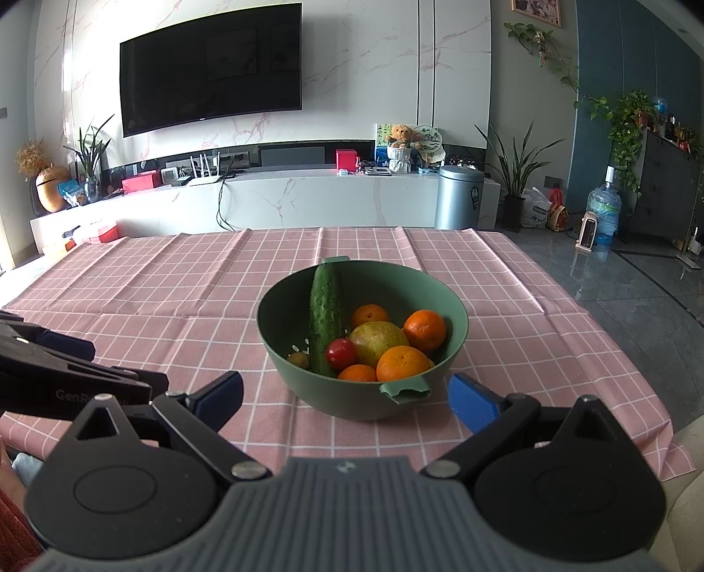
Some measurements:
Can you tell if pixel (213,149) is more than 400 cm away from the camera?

nope

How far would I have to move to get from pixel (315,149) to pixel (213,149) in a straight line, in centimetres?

65.4

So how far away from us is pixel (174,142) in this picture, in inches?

69.4

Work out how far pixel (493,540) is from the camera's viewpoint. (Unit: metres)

0.037

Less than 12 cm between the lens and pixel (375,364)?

nope

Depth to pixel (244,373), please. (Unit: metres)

0.334

